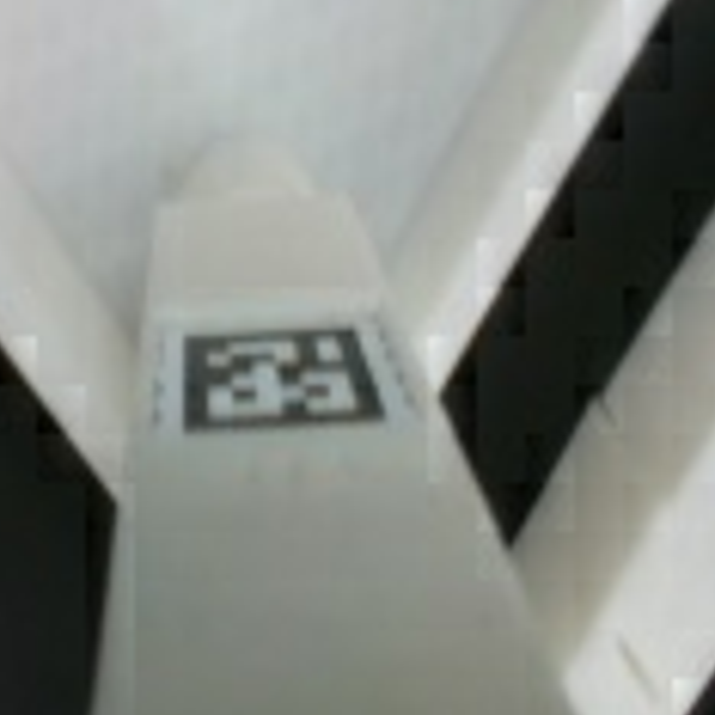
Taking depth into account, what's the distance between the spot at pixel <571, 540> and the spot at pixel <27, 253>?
10.6 centimeters
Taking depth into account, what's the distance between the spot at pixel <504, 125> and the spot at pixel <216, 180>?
5.0 centimeters
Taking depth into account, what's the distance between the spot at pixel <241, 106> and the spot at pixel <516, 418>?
6.6 centimeters
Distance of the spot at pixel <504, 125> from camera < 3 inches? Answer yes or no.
no
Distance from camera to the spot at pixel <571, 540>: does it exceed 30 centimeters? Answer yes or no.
no
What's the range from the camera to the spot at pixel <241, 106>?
17.7 centimeters
